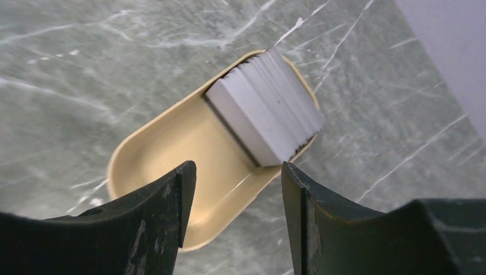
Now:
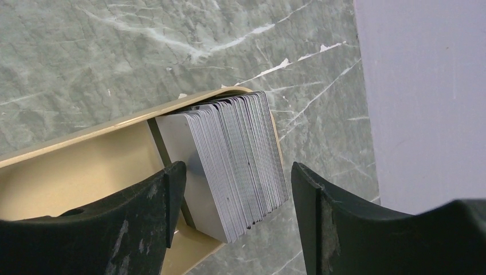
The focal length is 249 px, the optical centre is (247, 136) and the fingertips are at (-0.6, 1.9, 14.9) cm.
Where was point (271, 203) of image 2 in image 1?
[309, 126]
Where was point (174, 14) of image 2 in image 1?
[198, 23]
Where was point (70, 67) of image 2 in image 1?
[149, 82]
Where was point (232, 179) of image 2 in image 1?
[269, 115]
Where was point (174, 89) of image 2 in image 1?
[215, 73]
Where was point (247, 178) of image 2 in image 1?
[281, 112]
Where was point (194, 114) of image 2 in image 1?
[226, 78]
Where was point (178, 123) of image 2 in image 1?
[219, 89]
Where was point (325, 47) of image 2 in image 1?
out of view
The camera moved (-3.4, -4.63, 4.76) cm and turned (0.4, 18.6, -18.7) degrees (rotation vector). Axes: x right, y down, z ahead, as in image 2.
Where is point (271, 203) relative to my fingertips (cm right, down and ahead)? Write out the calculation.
Same point in image 1: (309, 126)
Lens distortion: small
Without the rotation = (309, 126) rotated by (-0.4, -18.6, 18.7) degrees = (228, 135)
Disparity in y = 135 - 203 = -68 px
Pixels from centre = 135 - 136 = -1 px
Depth = (focal length · move down - pixels from centre · move ahead) / disparity = (249 · (-4.63) - (-1) · 4.76) / (-68) = (-1152.87 - (-4.76)) / (-68) = -1148.11 / (-68) = 16.9 cm
Right of the camera = (x - centre x) · depth / focal length = (271 - 247) · 16.9 / 249 = 1.6 cm
Down from the camera = (y - centre y) · depth / focal length = (203 - 136) · 16.9 / 249 = 4.5 cm
Offset = (right, down, depth) - fingertips = (1.6, 4.5, 16.9) - (-0.6, 1.9, 14.9) = (2.2, 2.6, 2.0) cm
Between the fingers? no
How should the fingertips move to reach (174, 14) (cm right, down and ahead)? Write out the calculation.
Same point in image 1: (198, 23)
Lens distortion: small
Without the rotation = (198, 23) rotated by (-0.4, -18.6, 18.7) degrees = (152, -11)
Disparity in y = -11 - 14 = -25 px
Pixels from centre = -11 - 136 = -147 px
Depth = (focal length · move down - pixels from centre · move ahead) / disparity = (249 · (-4.63) - (-147) · 4.76) / (-25) = (-1152.87 - (-699.72)) / (-25) = -453.15 / (-25) = 18.1 cm
Right of the camera = (x - centre x) · depth / focal length = (174 - 247) · 18.1 / 249 = -5.3 cm
Down from the camera = (y - centre y) · depth / focal length = (14 - 136) · 18.1 / 249 = -8.9 cm
Offset = (right, down, depth) - fingertips = (-5.3, -8.9, 18.1) - (-0.6, 1.9, 14.9) = (-4.7, -10.8, 3.2) cm
Between the fingers? no
